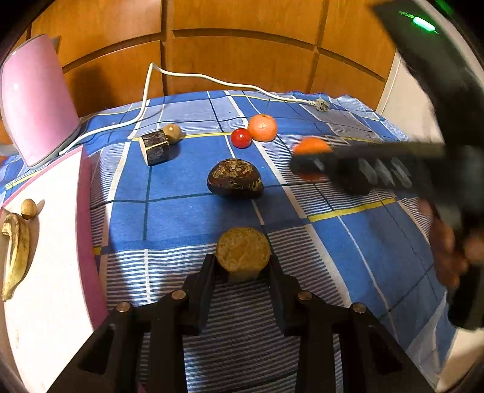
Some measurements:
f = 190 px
the red tomato @ [241, 138] how wide -> 0.025 metres
Find the depth of the small round nut @ [174, 133]. -> 0.201 metres
